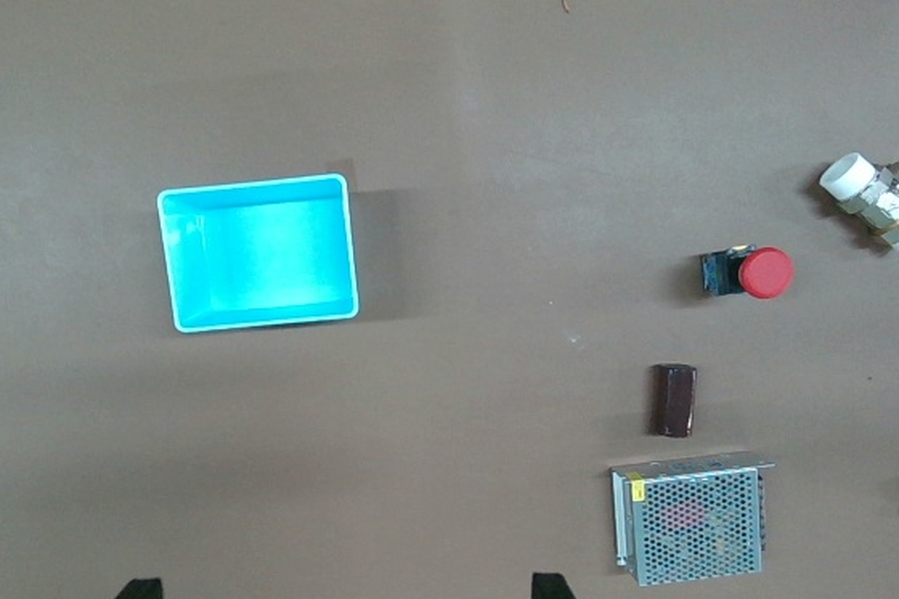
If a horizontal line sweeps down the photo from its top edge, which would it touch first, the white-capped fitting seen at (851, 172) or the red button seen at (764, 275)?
the white-capped fitting
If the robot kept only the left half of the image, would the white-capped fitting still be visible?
no
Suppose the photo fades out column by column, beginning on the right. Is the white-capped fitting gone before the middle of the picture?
yes
